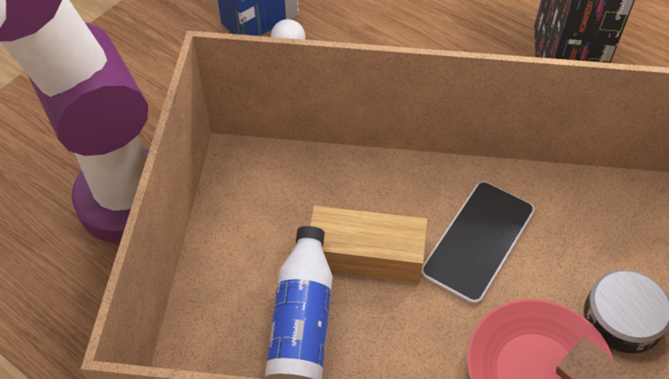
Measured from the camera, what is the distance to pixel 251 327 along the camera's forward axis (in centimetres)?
86.2

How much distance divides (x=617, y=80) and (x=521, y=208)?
180mm

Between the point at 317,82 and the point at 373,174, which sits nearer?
the point at 317,82

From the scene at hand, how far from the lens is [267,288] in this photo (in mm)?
889

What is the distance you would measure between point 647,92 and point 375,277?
1.180 feet

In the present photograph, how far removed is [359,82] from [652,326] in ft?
1.335

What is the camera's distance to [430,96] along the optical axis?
3.018 ft

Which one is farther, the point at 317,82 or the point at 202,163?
the point at 202,163

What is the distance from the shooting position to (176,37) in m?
1.125

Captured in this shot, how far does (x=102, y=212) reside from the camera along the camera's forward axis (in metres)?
0.911

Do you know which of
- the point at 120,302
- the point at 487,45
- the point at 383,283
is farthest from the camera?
the point at 487,45

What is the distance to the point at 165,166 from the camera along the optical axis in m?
0.823

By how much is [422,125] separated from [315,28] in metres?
0.264

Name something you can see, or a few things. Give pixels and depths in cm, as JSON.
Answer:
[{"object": "bottle", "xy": [300, 310], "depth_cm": 79.4}, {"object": "phone", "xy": [477, 242], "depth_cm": 91.3}]

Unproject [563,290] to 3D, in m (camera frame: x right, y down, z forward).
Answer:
(0.253, 0.112, 0.886)

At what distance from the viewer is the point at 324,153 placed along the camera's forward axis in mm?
1000

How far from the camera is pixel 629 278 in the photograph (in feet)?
2.806

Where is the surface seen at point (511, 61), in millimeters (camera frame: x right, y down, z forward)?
(190, -137, 862)
